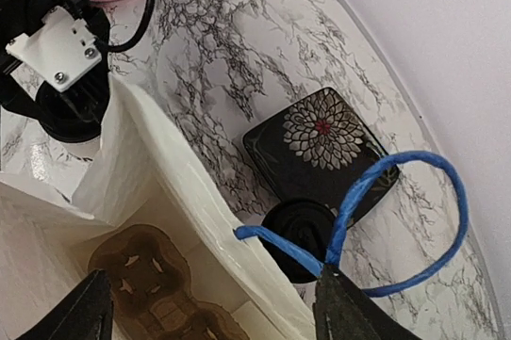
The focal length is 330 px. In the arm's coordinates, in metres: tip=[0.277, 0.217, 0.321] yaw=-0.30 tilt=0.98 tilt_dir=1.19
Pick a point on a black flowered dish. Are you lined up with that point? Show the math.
Black flowered dish: at (318, 148)
Going straight down, the gripper lands at: (184, 290)
Gap right in the picture ≈ 0.195 m
Gap up in the picture ≈ 0.196 m
Picture right, in the arm's axes = (cos(yaw), sin(yaw)) = (cos(-0.30), sin(-0.30)) = (0.955, -0.296)
Picture up, in the arm's axes = (-sin(yaw), cos(yaw)) = (0.296, 0.955)
Move = gap right * picture right + gap up * picture up = 0.195 * (0.955, -0.296) + 0.196 * (0.296, 0.955) = (0.244, 0.129) m
Target = tip + move = (0.277, 0.217) + (0.244, 0.129) = (0.521, 0.346) m
Distance to move = sqrt(0.244^2 + 0.129^2) = 0.276 m
Lined up (within 0.02 m)? 0.276 >= 0.02, so no
